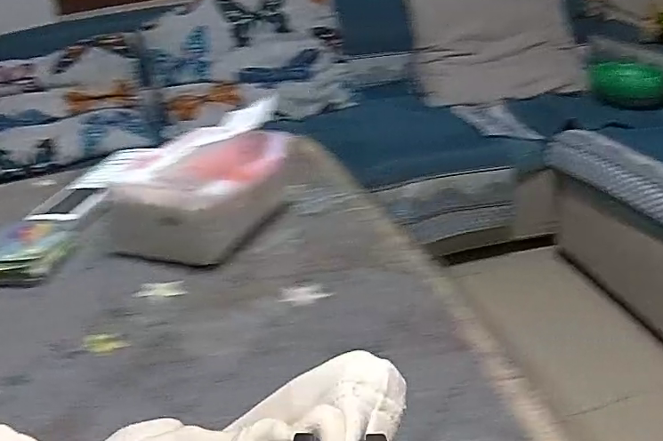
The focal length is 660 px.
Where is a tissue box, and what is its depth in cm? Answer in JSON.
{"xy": [190, 211], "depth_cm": 40.0}
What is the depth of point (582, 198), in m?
1.588
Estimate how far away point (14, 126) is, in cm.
168.5
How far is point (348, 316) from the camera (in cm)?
36.1
